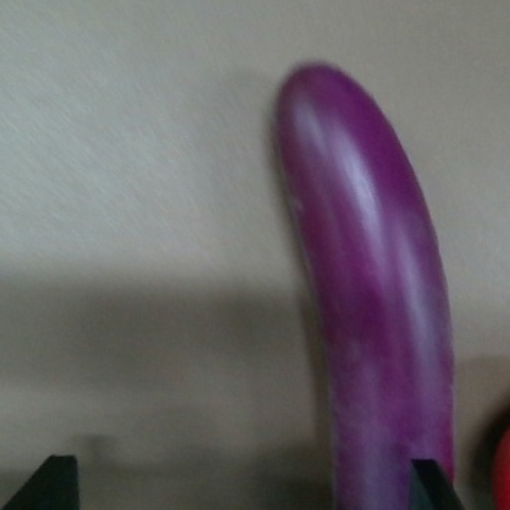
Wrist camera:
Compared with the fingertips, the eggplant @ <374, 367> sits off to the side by 3.8 cm right.
